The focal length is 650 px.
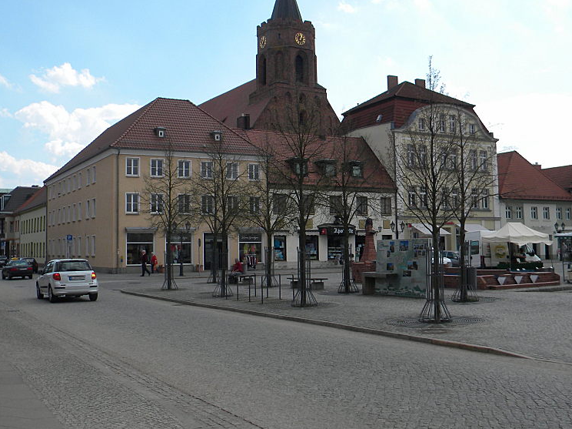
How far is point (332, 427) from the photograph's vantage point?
6.58 m

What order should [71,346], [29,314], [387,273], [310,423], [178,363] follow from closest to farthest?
[310,423] < [178,363] < [71,346] < [29,314] < [387,273]

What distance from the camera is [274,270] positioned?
50.3 m

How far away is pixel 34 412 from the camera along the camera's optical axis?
7.16m

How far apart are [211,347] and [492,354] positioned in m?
4.99

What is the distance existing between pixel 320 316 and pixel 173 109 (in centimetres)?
3945

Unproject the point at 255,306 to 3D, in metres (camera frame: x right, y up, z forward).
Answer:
(-0.96, -2.89, 20.48)

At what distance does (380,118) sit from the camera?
59416 mm

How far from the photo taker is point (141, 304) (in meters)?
22.7

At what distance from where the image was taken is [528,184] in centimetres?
6539

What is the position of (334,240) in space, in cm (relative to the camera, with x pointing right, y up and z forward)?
(408, -222, 5562)

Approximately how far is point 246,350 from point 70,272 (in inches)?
592

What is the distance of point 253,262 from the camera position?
5169cm

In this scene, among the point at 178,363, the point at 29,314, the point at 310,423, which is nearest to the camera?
the point at 310,423

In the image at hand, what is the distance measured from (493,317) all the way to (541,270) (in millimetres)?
13969

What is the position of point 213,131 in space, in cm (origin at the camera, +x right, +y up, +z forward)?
(-597, 682, 5317)

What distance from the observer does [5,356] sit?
1122cm

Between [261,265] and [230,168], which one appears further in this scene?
[261,265]

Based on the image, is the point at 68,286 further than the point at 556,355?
Yes

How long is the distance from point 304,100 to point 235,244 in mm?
22738

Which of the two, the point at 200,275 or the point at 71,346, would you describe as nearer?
the point at 71,346

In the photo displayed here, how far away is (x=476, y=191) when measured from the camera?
25354 mm

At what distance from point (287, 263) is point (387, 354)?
42877mm
